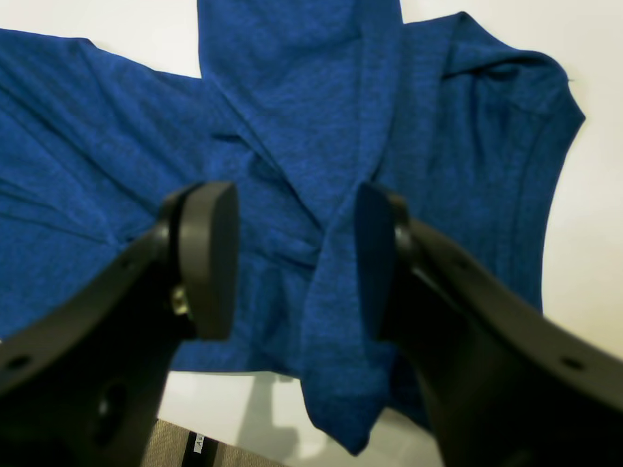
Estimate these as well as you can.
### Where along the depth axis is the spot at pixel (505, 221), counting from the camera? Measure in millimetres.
194 mm

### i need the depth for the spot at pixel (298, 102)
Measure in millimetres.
212 mm

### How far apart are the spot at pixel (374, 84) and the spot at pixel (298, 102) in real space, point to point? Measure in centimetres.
4.3 cm

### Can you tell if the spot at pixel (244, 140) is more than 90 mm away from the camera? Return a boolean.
true

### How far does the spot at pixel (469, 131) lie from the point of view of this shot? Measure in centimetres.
19.9 cm

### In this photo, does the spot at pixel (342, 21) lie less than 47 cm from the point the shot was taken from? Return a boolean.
true

